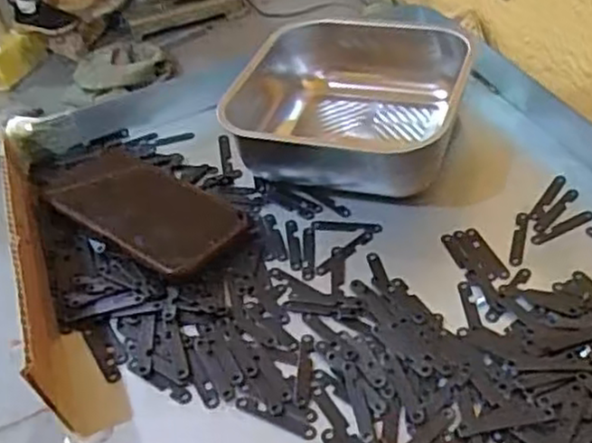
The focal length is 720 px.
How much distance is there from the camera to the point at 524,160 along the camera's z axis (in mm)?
563

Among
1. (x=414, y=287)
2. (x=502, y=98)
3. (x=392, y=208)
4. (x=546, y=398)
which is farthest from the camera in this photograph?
(x=502, y=98)

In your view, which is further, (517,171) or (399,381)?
(517,171)

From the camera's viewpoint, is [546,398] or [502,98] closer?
[546,398]

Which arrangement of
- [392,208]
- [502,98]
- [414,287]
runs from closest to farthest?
[414,287], [392,208], [502,98]

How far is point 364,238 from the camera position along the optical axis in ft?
1.689

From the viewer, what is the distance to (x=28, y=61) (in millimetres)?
2559

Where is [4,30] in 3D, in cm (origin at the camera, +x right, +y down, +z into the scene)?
(-97.3, -64.8, 251.9)

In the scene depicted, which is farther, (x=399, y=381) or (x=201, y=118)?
(x=201, y=118)

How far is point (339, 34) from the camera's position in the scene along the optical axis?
62.8 centimetres

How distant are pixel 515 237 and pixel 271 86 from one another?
270mm

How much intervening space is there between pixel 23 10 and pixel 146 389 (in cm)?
238.2

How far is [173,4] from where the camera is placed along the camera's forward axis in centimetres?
264.7

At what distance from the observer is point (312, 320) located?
46.5 centimetres

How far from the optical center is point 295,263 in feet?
1.670

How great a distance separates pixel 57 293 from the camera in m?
0.512

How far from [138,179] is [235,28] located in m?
2.296

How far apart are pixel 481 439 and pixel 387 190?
20.3 centimetres

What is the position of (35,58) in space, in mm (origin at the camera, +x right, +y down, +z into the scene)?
(-886, -563, 2559)

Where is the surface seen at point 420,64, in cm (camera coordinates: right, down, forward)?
(10.9, -13.7, 61.6)

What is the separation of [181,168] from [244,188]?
0.061 meters

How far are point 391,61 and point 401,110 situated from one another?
0.144 ft

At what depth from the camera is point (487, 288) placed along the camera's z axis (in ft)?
1.516
